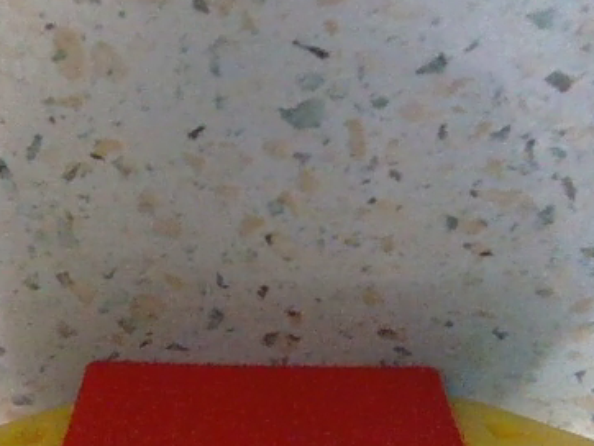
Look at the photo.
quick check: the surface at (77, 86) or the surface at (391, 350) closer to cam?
The surface at (77, 86)
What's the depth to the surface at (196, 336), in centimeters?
Approx. 9 centimeters
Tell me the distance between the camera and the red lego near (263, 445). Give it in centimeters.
Approx. 8 centimeters
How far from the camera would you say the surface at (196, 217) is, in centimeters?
Approx. 8 centimeters
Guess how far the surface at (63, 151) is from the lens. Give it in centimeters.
Approx. 7 centimeters
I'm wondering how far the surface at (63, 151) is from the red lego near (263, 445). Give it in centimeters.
Approx. 4 centimeters
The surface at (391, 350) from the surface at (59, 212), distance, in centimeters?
Approx. 5 centimeters
